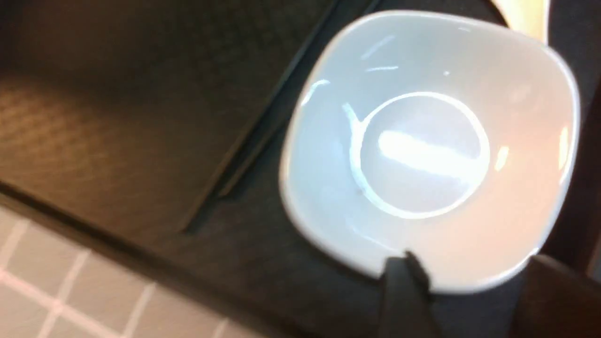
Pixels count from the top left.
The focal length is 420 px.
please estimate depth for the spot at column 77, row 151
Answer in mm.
about 286 millimetres
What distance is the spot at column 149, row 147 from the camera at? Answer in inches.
about 10.9 inches
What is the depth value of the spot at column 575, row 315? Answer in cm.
about 8.8 centimetres
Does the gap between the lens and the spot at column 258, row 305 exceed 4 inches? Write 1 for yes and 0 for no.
1
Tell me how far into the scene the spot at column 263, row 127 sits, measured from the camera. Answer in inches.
about 10.5 inches
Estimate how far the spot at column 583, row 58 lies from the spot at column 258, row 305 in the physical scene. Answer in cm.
about 23.4 centimetres
